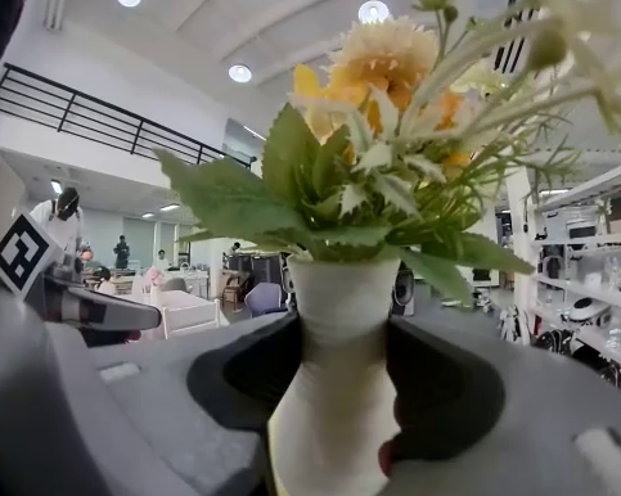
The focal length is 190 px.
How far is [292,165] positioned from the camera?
8.1 cm

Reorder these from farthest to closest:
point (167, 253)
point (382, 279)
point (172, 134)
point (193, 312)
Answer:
point (167, 253) > point (172, 134) > point (193, 312) > point (382, 279)

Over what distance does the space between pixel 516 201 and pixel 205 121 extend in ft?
20.572

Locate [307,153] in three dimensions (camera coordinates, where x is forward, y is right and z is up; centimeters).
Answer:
(7.9, -0.2, 4.1)

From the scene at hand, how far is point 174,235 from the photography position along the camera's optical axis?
616.0 cm

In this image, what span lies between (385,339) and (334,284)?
0.044 meters

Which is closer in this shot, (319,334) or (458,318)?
(319,334)

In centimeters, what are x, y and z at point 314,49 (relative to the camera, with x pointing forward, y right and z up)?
(339.1, -9.5, 487.7)

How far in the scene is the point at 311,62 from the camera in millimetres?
3767

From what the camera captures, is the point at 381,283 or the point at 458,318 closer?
the point at 381,283

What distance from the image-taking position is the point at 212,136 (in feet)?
13.719

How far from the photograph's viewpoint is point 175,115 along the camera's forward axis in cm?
328.5

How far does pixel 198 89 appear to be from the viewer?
3.576 meters

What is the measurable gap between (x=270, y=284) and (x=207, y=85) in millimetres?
5195

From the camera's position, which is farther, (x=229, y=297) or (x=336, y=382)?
(x=229, y=297)

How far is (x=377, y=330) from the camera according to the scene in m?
0.091

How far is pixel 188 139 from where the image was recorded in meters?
3.635

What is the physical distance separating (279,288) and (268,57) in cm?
560.6

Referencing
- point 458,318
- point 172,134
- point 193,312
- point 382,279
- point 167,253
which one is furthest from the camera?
point 167,253

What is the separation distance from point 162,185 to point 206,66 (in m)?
3.373

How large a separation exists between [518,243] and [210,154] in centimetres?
612.7

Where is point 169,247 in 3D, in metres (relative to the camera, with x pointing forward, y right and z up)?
(5.947, -4.729, -0.086)

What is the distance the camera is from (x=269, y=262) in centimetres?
395.2
